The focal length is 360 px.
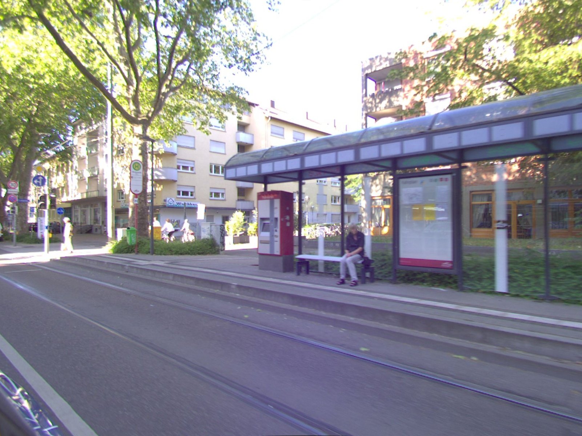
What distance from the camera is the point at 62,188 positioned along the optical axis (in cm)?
6108

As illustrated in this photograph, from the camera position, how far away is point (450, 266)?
6481 mm

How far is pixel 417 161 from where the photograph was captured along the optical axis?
6.91 m

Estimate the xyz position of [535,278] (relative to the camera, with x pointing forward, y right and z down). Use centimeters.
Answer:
(612, 427, 102)

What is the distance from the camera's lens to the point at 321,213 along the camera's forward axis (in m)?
8.53

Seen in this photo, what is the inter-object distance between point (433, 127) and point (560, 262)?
3.79 metres

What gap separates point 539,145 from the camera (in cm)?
548

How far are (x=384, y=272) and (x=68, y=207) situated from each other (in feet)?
207

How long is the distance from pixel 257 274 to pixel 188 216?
33197 mm

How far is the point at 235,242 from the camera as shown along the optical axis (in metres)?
24.8

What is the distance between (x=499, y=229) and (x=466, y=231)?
584 millimetres

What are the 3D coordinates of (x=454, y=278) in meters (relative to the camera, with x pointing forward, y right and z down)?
(7.01, 3.22, 1.16)

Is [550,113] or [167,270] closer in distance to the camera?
[550,113]

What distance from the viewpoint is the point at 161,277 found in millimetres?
9229

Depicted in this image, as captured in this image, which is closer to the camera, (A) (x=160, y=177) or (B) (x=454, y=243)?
(B) (x=454, y=243)

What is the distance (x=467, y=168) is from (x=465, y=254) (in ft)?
4.85

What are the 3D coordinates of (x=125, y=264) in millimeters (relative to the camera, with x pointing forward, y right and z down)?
(11595, -5153, 1410)

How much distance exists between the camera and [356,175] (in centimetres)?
783

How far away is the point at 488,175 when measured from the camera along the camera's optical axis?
21617mm

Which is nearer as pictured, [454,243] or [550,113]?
[550,113]

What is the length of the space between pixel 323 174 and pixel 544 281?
4.85 m

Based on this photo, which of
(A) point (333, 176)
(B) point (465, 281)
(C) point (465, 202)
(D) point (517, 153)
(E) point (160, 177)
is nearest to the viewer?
(D) point (517, 153)

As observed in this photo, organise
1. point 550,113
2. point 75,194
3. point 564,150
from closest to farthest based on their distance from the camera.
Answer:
point 550,113 < point 564,150 < point 75,194
